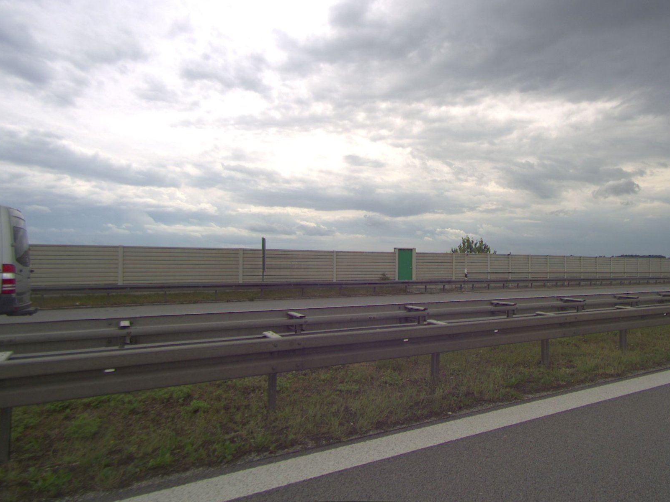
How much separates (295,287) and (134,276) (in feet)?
36.1

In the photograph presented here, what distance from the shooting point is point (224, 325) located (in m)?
4.84

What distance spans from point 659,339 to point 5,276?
41.3ft

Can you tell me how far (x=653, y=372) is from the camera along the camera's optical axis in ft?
17.0

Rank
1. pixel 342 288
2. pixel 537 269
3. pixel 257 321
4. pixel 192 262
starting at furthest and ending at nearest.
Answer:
pixel 537 269, pixel 342 288, pixel 192 262, pixel 257 321

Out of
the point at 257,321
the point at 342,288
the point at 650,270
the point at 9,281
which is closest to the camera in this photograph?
the point at 257,321

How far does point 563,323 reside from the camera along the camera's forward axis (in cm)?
545

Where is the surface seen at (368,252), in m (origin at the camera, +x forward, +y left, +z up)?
(23.24, -1.92, -0.11)

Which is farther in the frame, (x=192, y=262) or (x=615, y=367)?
(x=192, y=262)

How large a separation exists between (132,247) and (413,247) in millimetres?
17387

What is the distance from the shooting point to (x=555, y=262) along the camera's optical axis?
2972cm

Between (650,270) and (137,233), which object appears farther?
(650,270)

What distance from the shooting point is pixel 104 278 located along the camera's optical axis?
9.50m

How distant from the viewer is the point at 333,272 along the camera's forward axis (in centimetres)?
2222

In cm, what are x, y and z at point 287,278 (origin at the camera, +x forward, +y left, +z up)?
(1915, 216, -122)

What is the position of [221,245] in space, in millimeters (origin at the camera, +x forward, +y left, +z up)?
(19648, 5303, 248)

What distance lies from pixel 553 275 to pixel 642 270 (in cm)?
1443

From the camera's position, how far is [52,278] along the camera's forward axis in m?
9.07

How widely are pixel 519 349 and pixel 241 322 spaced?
13.6ft

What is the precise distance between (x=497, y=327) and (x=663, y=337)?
15.6ft

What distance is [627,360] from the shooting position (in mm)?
5671

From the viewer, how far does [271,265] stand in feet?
67.9
